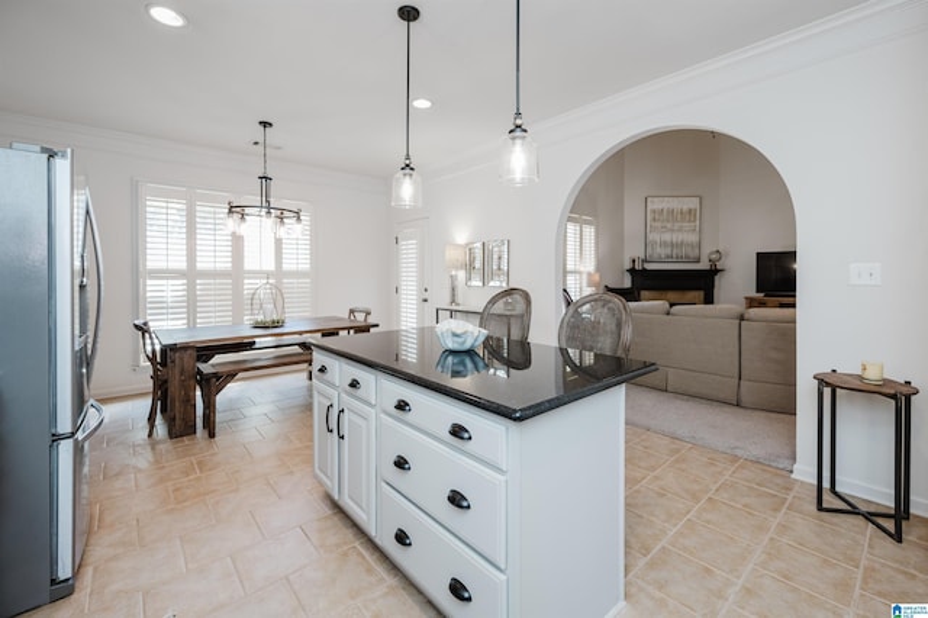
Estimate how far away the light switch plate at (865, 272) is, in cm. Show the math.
Endpoints: (848, 274), (881, 274)
Physical size ≈ 18.4 cm
Apparent size = 881 - 848 = 33 px
Focal length ≈ 430 px
Distance = focal length * physical size / apparent size = 430 * 18.4 / 33 = 239.8 cm
